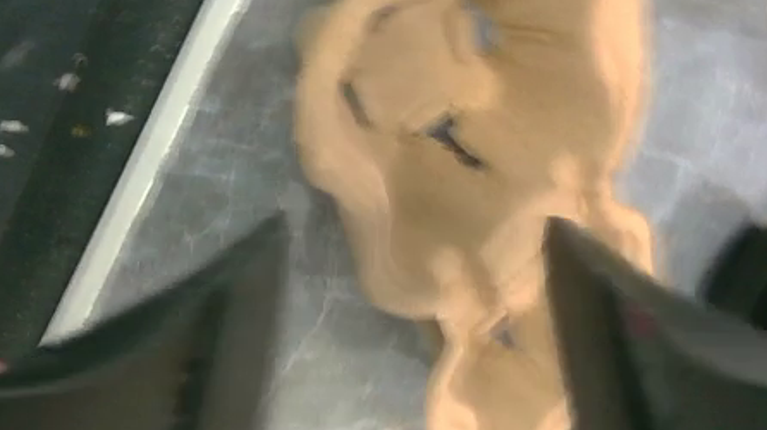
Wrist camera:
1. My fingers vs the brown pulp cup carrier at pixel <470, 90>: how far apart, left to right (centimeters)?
Right 1.7 cm
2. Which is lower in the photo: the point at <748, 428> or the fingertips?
The point at <748, 428>
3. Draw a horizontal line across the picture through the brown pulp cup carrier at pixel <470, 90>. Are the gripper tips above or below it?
Below
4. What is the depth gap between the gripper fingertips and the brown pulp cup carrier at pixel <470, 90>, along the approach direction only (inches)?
2.8 in
